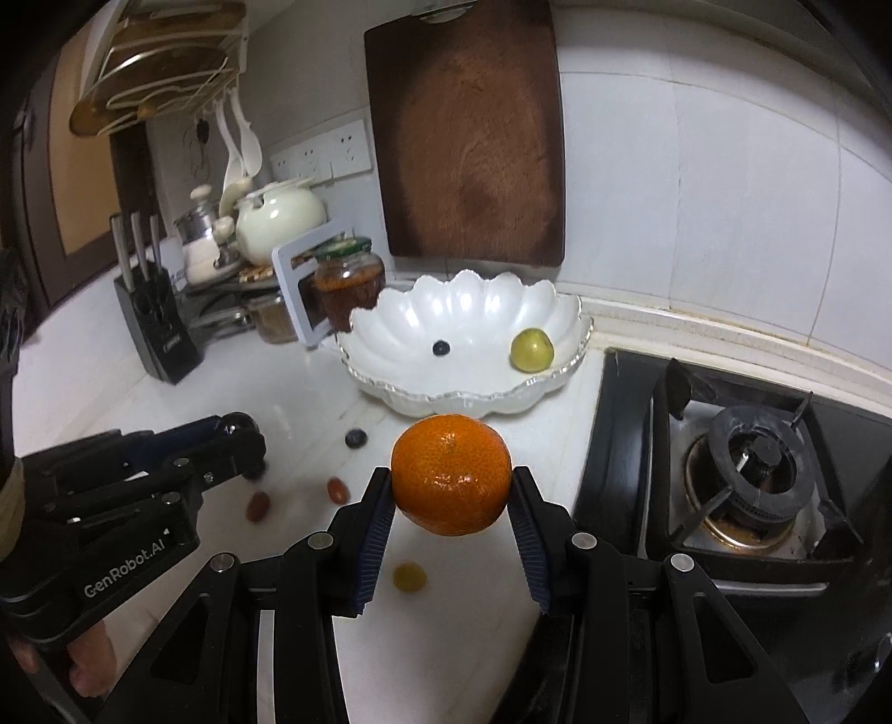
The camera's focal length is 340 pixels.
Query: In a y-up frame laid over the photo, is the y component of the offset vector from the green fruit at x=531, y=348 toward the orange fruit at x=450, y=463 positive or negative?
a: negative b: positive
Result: a
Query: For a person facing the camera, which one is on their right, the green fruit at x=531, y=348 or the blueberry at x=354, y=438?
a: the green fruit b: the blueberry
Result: b
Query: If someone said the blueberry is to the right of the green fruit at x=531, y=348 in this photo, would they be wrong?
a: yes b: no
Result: a
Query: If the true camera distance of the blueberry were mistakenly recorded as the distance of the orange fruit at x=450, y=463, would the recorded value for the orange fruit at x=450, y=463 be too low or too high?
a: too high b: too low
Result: a
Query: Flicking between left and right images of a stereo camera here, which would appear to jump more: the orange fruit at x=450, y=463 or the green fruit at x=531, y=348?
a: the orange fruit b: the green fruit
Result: a
